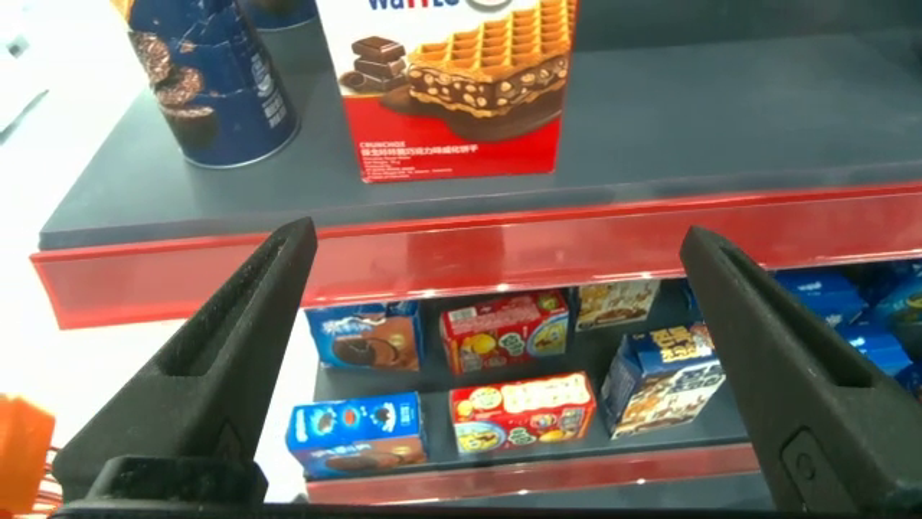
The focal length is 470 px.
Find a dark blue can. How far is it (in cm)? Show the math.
Position in the image: (215, 80)
Opposite edges: (157, 98), (265, 48)
Apparent size = √((265 - 157)² + (98 - 48)²) = 119 px
Actual size ≈ 5.6 cm
Distance = focal length × actual size / apparent size = 470 × 5.6 / 119 = 22.1 cm
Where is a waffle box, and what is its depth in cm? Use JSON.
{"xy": [457, 80], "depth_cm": 19.3}
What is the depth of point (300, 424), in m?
0.47
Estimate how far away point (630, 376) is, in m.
0.45
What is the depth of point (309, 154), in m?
0.25
